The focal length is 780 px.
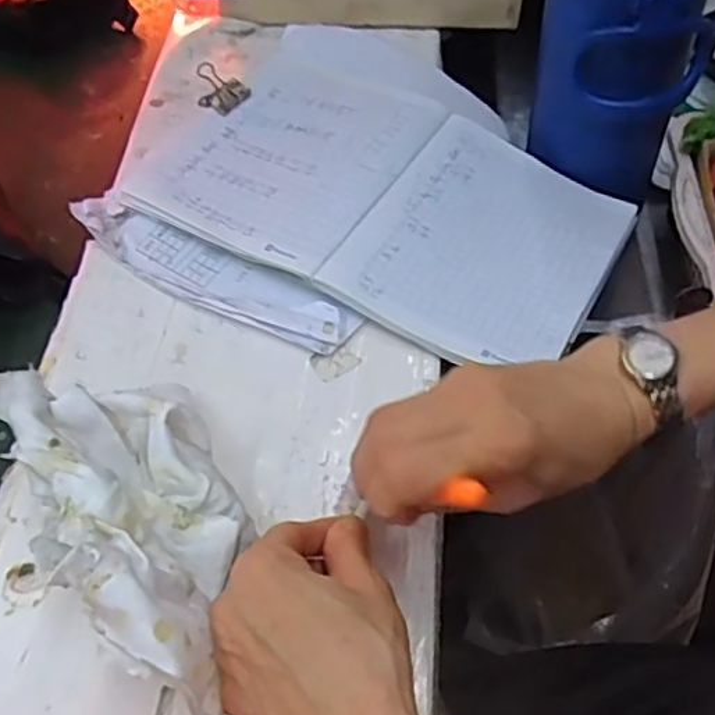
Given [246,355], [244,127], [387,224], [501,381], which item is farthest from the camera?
[244,127]

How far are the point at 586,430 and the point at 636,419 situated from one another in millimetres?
34

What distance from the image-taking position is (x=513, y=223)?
545 mm

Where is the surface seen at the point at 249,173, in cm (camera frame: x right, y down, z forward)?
(-7.6, -12.9, 55.0)

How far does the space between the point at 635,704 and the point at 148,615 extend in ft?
0.89

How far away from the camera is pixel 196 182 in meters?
0.54

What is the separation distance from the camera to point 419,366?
469 millimetres

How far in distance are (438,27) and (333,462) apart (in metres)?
0.42

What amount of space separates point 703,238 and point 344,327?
10.91 inches

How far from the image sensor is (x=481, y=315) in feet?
1.62

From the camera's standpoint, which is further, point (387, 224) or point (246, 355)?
point (387, 224)

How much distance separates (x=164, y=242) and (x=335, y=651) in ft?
1.05

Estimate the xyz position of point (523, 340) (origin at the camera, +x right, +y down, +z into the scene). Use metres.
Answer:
(0.101, -0.010, 0.480)

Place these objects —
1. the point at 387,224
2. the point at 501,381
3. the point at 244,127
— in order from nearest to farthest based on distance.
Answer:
the point at 501,381 < the point at 387,224 < the point at 244,127

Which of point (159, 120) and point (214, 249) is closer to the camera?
point (214, 249)

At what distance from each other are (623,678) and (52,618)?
0.31m

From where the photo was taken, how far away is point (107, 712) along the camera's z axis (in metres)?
0.35

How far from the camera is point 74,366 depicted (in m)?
0.46

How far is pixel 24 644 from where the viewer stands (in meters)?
0.37

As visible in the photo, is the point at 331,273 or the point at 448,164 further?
the point at 448,164

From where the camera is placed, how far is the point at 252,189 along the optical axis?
53.9 centimetres

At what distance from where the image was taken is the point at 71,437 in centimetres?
38.7

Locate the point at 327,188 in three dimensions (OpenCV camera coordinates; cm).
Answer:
(-2.1, -11.5, 53.7)
